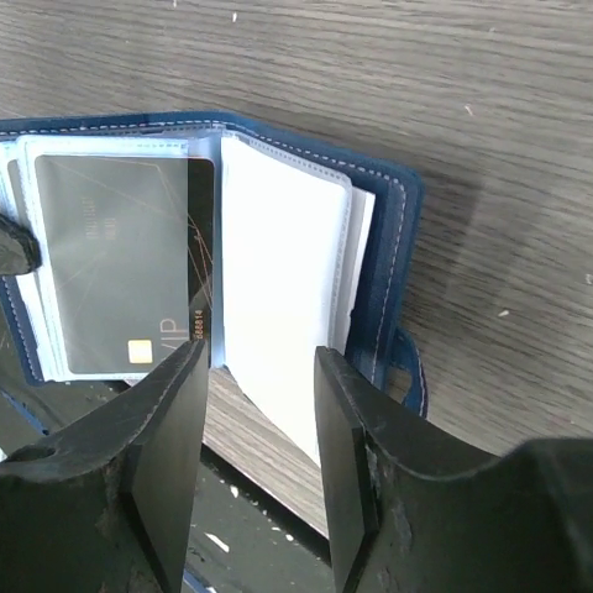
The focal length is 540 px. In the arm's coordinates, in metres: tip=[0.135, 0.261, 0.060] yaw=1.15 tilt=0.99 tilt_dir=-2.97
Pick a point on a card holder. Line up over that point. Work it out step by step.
Card holder: at (381, 349)
Where the gripper would land: (292, 349)
Offset right in the image ≈ 0.028 m
Offset up in the image ≈ 0.004 m
Image right, in the arm's axes = (cos(yaw), sin(yaw)) = (cos(1.15), sin(1.15)) = (0.408, 0.913)
Image up, in the arm's axes = (-sin(yaw), cos(yaw)) = (-0.913, 0.408)
Move = offset right × image right + offset up × image up = 0.028 × (0.408, 0.913) + 0.004 × (-0.913, 0.408) = (0.008, 0.027) m
Target = tip + move = (0.135, 0.261) + (0.008, 0.027) = (0.143, 0.288) m
Distance to move = √(0.008² + 0.027²) = 0.028 m
Already lined up (within 0.02 m)? 0.028 ≥ 0.02, so no
